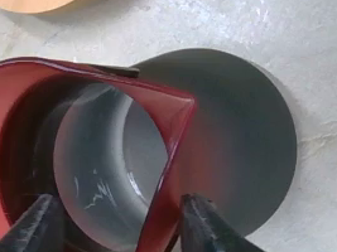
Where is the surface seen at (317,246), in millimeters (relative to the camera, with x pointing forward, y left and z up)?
(242, -65, -53)

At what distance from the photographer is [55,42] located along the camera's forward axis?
29.3 cm

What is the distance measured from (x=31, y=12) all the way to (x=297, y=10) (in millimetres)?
123

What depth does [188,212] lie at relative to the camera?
0.471 feet

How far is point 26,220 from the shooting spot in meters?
0.14

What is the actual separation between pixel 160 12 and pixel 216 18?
0.03m

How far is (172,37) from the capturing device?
0.873 ft

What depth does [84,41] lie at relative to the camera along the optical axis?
28.6cm

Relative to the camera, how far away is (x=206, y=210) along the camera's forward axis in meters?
0.14

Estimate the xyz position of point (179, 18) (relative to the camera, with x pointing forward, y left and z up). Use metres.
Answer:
(0.264, -0.005, 0.050)

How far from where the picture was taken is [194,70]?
23.9 cm

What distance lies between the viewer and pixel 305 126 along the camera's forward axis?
0.797ft
